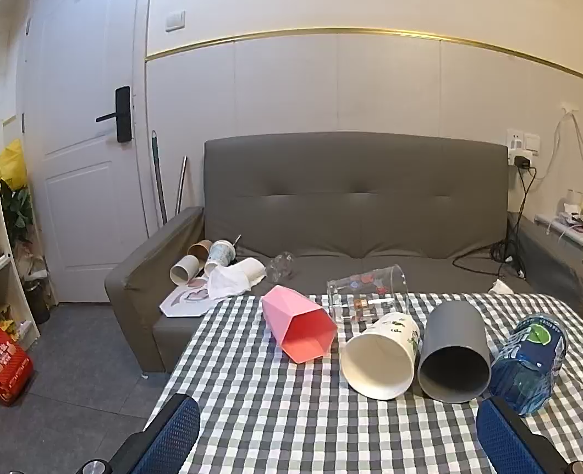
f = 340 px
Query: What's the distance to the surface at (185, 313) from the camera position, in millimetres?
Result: Maybe 892 mm.
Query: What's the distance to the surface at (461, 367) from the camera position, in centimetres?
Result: It's 30.1 cm away.
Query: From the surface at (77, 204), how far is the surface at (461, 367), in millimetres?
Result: That's roughly 1751 mm.
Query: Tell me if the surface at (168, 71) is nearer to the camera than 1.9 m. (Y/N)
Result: Y.
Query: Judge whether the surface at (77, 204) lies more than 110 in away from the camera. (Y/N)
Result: N.
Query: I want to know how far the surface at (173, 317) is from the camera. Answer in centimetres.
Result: I'd estimate 88.4 cm.
